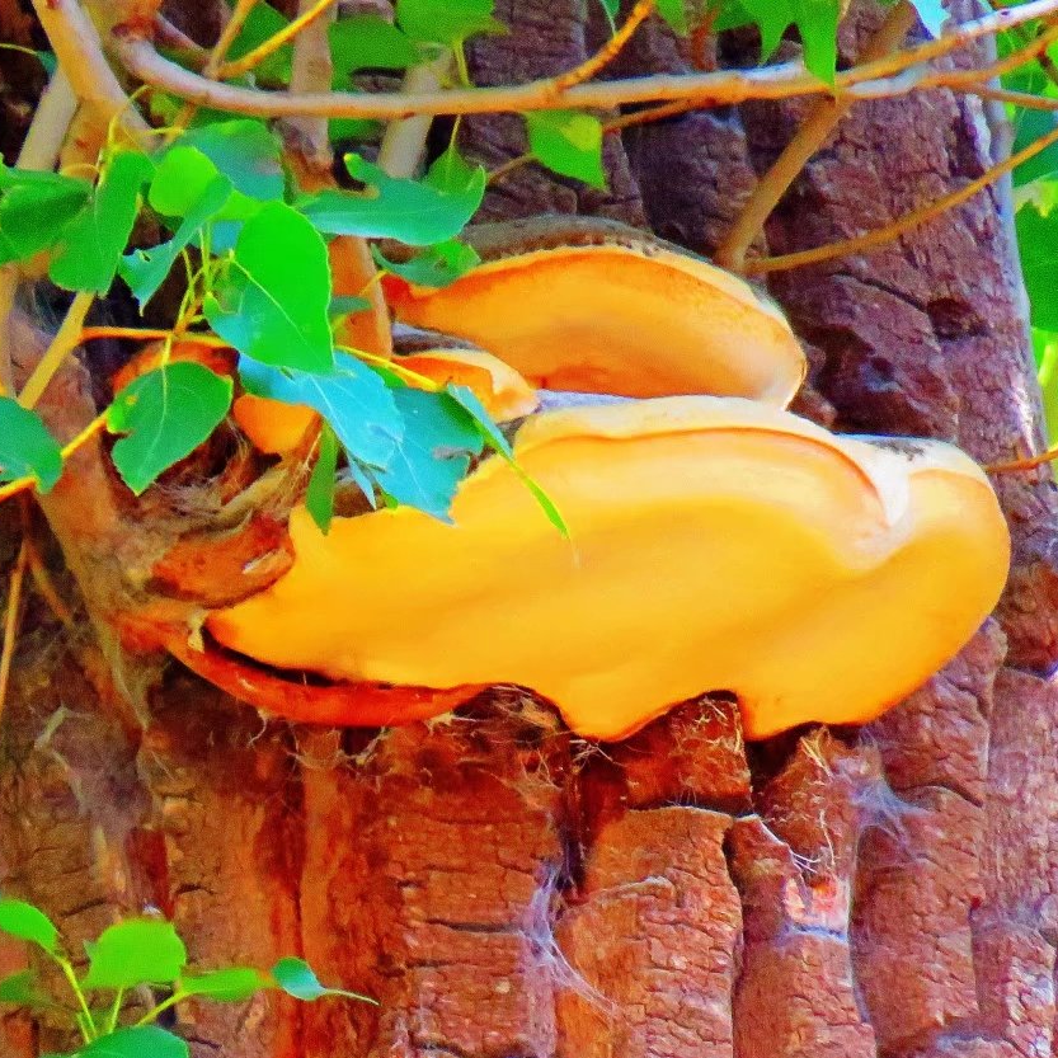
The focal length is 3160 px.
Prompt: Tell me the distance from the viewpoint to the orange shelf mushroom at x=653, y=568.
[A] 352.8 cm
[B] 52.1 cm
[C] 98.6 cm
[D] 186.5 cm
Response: C

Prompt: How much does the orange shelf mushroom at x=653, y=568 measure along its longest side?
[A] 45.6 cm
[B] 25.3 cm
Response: B

